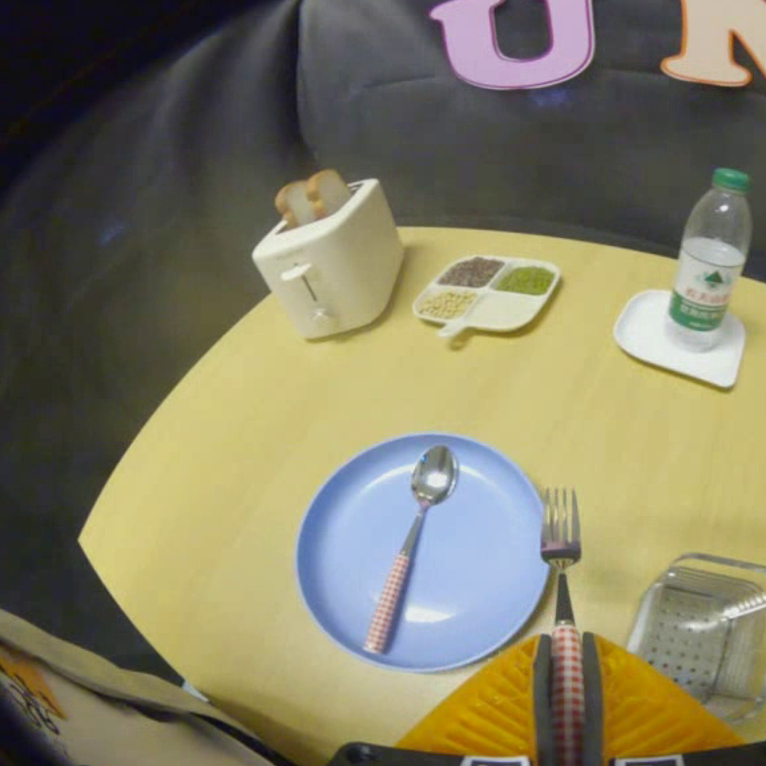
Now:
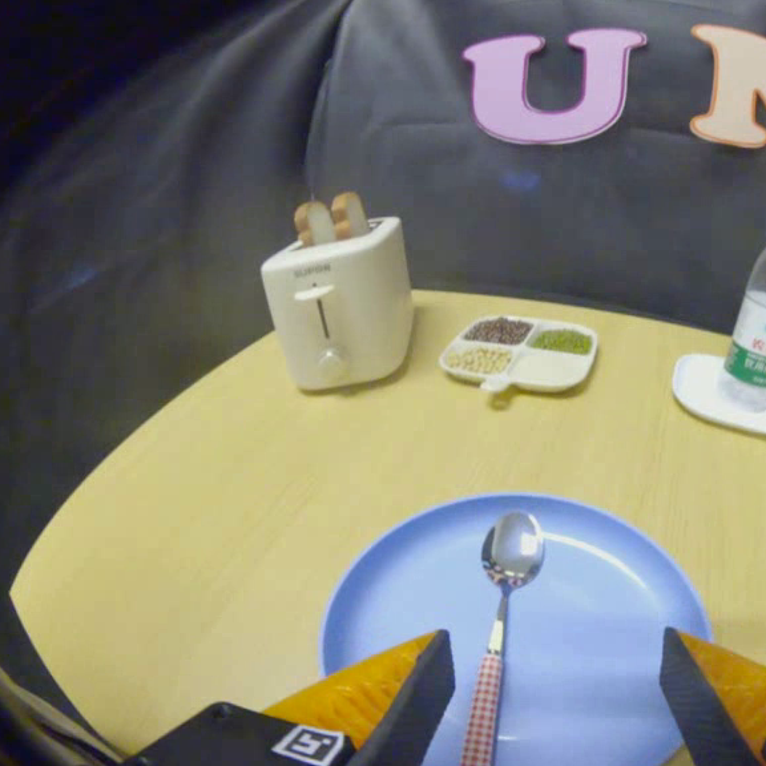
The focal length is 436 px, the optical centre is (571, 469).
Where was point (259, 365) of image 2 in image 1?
[271, 317]
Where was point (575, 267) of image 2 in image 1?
[563, 199]
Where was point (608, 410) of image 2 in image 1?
[552, 348]
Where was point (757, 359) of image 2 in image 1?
[691, 306]
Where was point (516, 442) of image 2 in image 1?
[467, 380]
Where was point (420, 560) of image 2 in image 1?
[371, 484]
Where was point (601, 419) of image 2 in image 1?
[543, 357]
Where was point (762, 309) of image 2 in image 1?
[693, 260]
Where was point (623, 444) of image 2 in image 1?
[552, 385]
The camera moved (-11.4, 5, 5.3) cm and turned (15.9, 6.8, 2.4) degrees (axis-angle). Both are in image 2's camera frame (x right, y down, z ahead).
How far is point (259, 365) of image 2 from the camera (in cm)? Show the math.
In image 1: (271, 317)
Lens distortion: too large to triangulate
Estimated depth ≈ 44.5 cm
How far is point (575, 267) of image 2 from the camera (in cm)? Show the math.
In image 1: (563, 199)
Lens distortion: too large to triangulate
Estimated depth ≈ 64.2 cm
